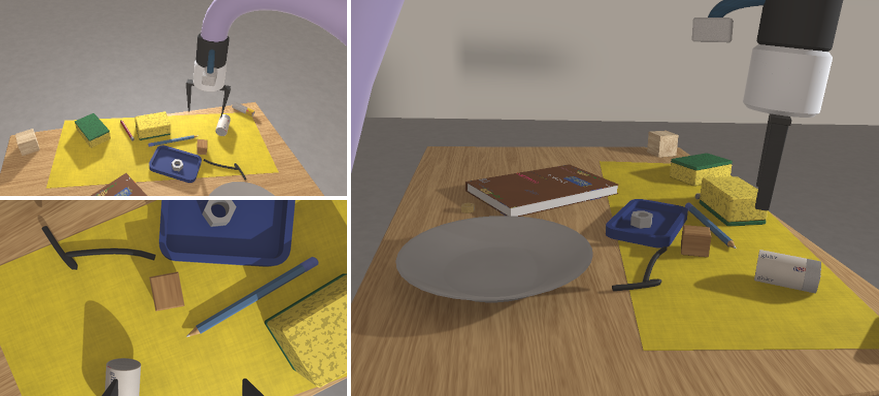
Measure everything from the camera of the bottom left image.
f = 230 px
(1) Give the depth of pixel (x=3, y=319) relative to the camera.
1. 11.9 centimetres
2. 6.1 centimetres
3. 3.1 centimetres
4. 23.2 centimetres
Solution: 4
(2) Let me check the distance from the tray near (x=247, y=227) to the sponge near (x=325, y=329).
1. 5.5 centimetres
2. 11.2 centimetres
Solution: 2
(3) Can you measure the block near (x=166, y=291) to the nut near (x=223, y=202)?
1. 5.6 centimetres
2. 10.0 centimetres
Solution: 2
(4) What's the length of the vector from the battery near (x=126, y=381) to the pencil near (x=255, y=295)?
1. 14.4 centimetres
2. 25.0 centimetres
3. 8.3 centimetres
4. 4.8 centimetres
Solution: 1
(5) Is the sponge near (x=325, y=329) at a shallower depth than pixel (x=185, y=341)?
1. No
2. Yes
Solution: 2
